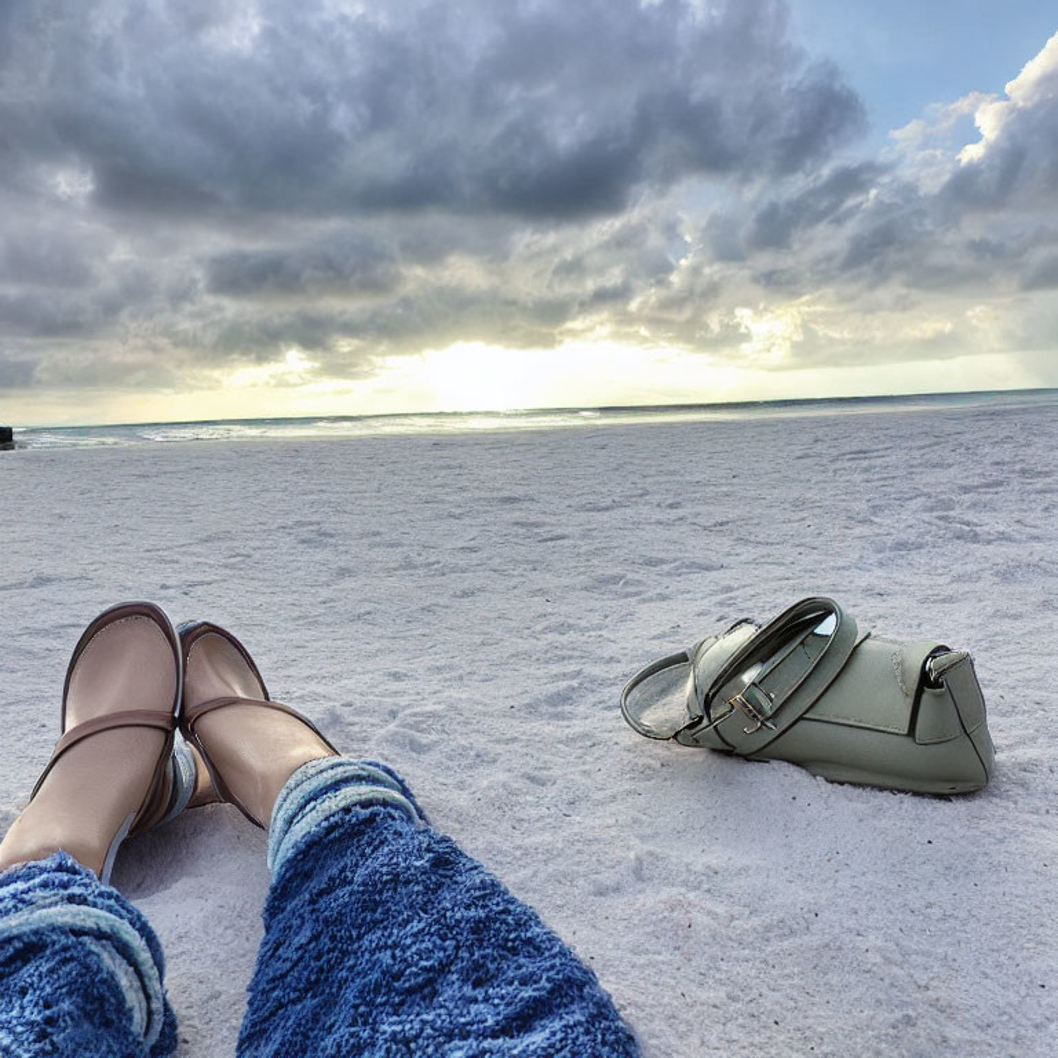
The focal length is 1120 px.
### Does the pair of tan sandals at (157, 701) surpass 150 mm in width? Return a boolean.
true

### Find the real distance, not the image one, between the sage green handbag at (823, 701) and the handbag flap at (876, 688). A rough figure will do.
43 mm

### Longest visible extent of the sage green handbag at (823, 701)? A rough figure will do.
280 mm

### Checking: how far is the sandal toe strap at (106, 726) from the pair of tan sandals at (157, 701)? A rough figure will do.
50 mm

